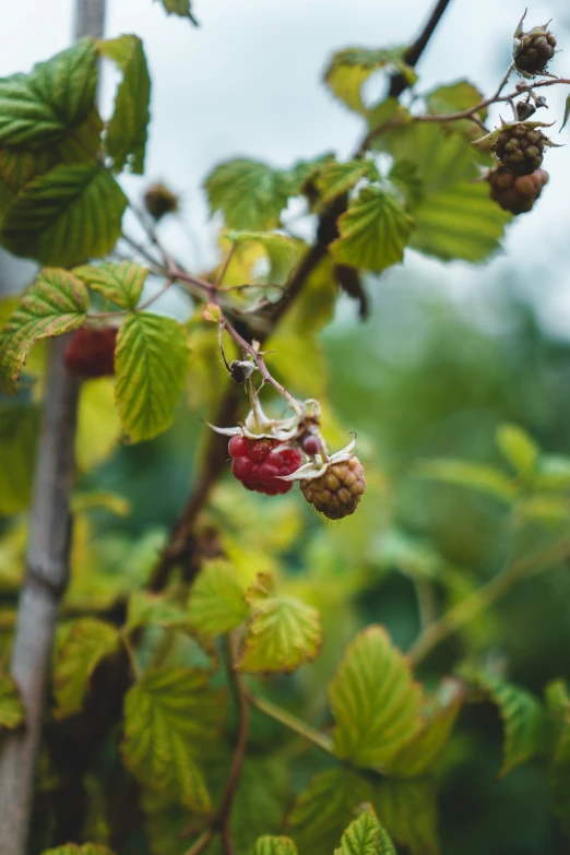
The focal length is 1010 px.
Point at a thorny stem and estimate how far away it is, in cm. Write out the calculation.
Pixel: (261, 365)
Edges: (221, 315), (300, 414)
Apparent span = √((300 - 221)² + (414 - 315)²) = 127 px
Real span ≈ 3.2 cm
Distance = focal length · real span / apparent span = 1010 · 3.2 / 127 = 25.4 cm
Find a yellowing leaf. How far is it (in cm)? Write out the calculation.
Pixel: (373, 701)
Edges: (371, 768), (376, 627)
Apparent span = √((376 - 371)² + (768 - 627)²) = 141 px
Real span ≈ 4.8 cm
Distance = focal length · real span / apparent span = 1010 · 4.8 / 141 = 34.4 cm
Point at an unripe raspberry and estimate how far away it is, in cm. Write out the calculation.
Pixel: (263, 464)
Edges: (228, 450), (292, 474)
Apparent span = √((292 - 228)² + (474 - 450)²) = 68 px
Real span ≈ 1.8 cm
Distance = focal length · real span / apparent span = 1010 · 1.8 / 68 = 26.7 cm
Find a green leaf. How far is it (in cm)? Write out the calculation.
Pixel: (171, 733)
Edges: (168, 669), (177, 800)
Apparent span = √((177 - 168)² + (800 - 669)²) = 131 px
Real span ≈ 4.2 cm
Distance = focal length · real span / apparent span = 1010 · 4.2 / 131 = 32.4 cm
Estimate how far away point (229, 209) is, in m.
0.334
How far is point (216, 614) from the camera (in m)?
0.333
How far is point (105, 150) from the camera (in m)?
0.325
